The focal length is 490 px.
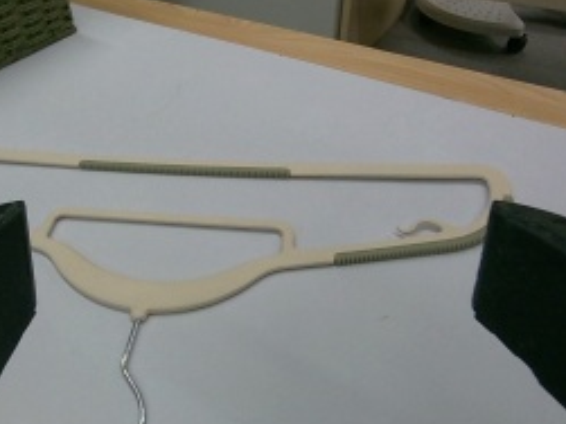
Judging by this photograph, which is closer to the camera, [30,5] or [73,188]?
[73,188]

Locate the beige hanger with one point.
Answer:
[183, 294]

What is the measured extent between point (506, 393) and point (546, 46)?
187.1 cm

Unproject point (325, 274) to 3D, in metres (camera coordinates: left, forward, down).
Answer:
(-0.022, 0.274, 0.033)

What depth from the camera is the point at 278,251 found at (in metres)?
0.284

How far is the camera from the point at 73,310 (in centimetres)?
24.8

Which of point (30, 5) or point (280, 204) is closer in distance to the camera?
point (280, 204)

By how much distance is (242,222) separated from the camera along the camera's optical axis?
0.976ft

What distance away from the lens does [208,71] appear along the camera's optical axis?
43.5 cm

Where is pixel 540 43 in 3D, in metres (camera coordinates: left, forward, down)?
(-0.877, 1.813, -0.585)

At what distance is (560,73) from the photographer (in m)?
1.659

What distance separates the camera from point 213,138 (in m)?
0.361

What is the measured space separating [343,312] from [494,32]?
5.727 feet

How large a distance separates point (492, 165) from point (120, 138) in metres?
0.261

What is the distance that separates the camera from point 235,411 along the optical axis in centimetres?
21.6

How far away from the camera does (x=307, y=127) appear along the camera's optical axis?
37.3cm

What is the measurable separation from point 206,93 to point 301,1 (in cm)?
125.6

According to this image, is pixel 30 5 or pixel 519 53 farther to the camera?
pixel 519 53
